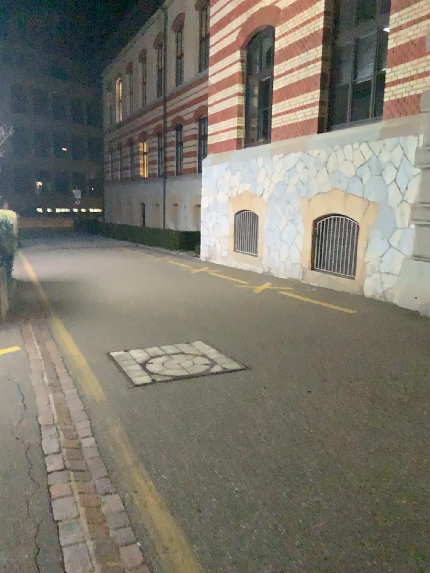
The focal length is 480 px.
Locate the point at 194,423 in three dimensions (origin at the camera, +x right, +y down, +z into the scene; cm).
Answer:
(-13, 100, 333)

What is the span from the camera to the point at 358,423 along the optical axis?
10.8ft

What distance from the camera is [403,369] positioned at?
4328mm

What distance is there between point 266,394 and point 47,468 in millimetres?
1792

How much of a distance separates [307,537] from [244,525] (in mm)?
291

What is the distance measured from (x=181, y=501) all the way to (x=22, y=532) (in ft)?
2.48

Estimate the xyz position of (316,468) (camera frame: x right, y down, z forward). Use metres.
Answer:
(0.58, 1.08, 2.74)

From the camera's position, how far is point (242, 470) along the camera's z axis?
2.73 m

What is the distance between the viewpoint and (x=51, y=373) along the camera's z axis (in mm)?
4242

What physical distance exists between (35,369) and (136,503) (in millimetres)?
2300

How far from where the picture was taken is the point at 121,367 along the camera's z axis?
4.47 meters

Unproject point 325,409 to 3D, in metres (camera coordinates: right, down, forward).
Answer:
(0.82, 0.96, 3.53)

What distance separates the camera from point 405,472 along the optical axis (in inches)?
106

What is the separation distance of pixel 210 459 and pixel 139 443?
19.6 inches

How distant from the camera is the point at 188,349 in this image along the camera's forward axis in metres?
4.99

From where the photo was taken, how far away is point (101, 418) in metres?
3.39

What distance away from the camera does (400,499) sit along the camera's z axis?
2.44 metres
